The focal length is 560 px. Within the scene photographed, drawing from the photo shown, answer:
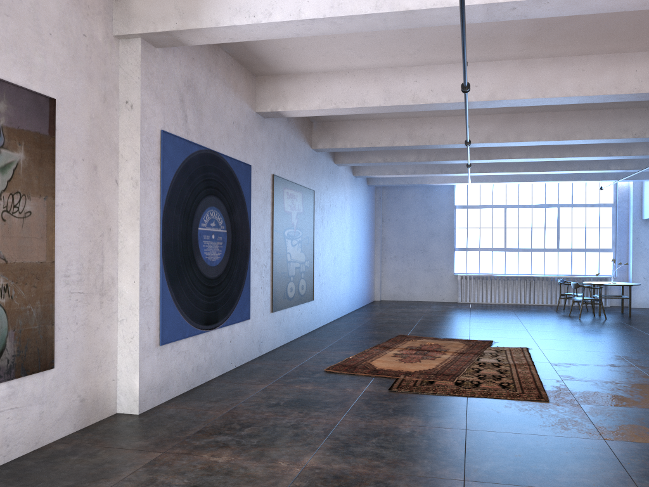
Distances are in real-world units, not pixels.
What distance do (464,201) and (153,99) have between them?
1320 cm

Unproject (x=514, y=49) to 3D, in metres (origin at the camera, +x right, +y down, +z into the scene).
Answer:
(2.01, -2.48, 6.77)

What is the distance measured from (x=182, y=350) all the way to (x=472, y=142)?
21.1 feet

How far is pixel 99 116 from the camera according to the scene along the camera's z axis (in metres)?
4.94

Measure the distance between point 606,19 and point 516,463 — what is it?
182 inches

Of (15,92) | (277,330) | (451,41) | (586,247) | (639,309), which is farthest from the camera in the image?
(586,247)

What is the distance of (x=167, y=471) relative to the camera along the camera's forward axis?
151 inches

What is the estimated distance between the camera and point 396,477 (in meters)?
3.77

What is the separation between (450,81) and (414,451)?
16.0 feet

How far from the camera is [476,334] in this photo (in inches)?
412

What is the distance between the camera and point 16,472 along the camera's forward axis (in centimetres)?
381

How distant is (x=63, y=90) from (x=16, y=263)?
1455mm

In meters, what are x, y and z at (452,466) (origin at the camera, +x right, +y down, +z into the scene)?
(0.74, 1.49, 3.98)

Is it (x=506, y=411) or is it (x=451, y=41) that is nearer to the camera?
(x=506, y=411)

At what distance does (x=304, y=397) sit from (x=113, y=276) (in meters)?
2.24

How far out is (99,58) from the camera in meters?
4.93

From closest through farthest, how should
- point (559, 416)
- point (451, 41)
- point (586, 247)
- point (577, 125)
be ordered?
point (559, 416) < point (451, 41) < point (577, 125) < point (586, 247)

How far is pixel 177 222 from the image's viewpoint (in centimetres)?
581

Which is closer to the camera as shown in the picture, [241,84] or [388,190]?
[241,84]

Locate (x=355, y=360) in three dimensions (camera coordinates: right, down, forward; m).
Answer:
(0.10, 1.44, 7.70)

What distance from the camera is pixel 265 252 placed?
8324 millimetres

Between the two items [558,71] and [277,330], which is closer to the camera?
[558,71]

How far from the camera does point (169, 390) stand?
5.70 metres
